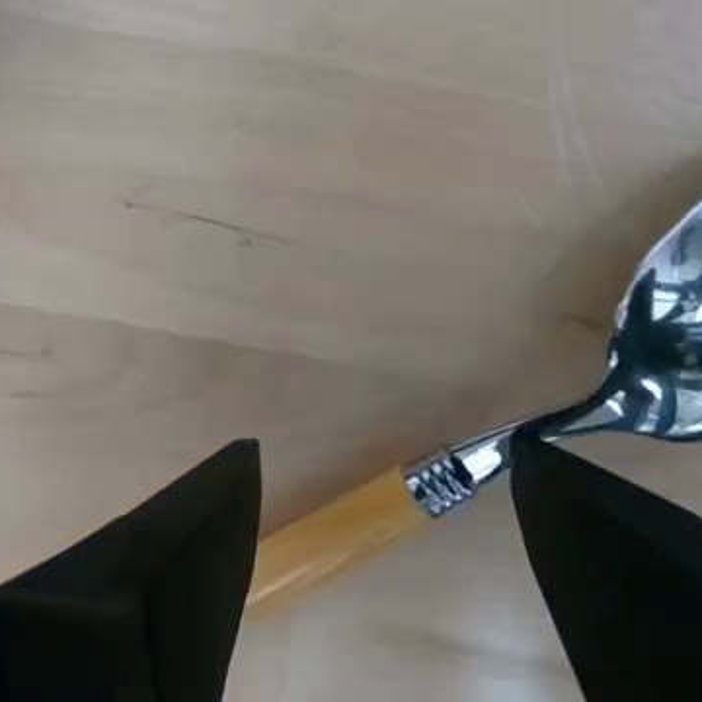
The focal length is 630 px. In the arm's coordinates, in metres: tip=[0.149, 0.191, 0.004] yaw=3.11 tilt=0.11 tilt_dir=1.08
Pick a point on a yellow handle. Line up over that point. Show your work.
Yellow handle: at (332, 537)
Spot straight below the gripper: (386, 435)
Gap right in the image ≈ -0.009 m
Gap up in the image ≈ -0.018 m
Image right, in the arm's axes = (cos(yaw), sin(yaw)) = (cos(3.11), sin(3.11)) = (-1.000, 0.032)
Image up, in the arm's axes = (-sin(yaw), cos(yaw)) = (-0.032, -1.000)
Move = gap right × image right + gap up × image up = -0.009 × (-1.000, 0.032) + (-0.018) × (-0.032, -1.000) = (0.010, 0.018) m
Goal = tip + move = (0.149, 0.191) + (0.010, 0.018) = (0.159, 0.209) m
Length of the move = √(0.010² + 0.018²) = 0.021 m
Lined up before the move (within 0.02 m)? 0.021 ≥ 0.02, so no
